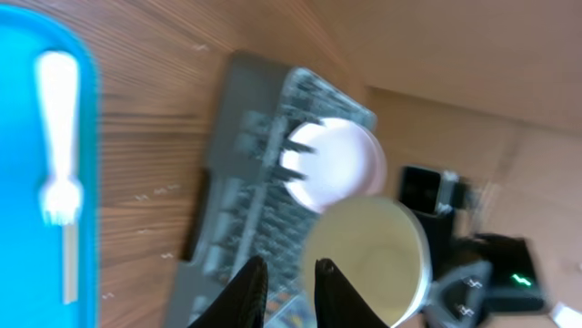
Question: Which way is the teal tray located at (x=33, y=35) from the gripper, left or right? Tell me briefly.
Answer: Going by the photo, left.

Question: For the gripper to line up with the teal tray, what vertical move in the end effector's frame is needed, in centimeters? Answer in a sentence.
Answer: I'd say 6.3 centimetres up.

Question: How far in the gripper's pointing direction does the teal tray lie beyond the fingertips, in centimeters? Tell me briefly.
Answer: Something like 16.7 centimetres.

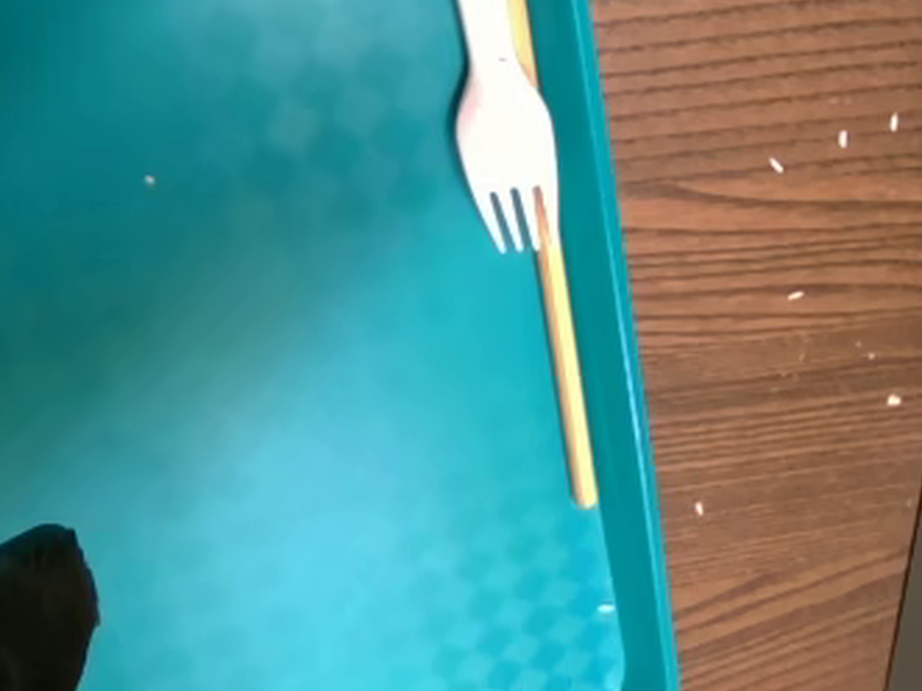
Question: Which way is the teal tray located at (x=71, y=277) from the gripper, left or right? Tell me briefly.
Answer: Going by the photo, left.

Question: How far in the gripper's pointing direction does the white fork lie beyond the fingertips, in centimeters? Tell me briefly.
Answer: Something like 15.9 centimetres.

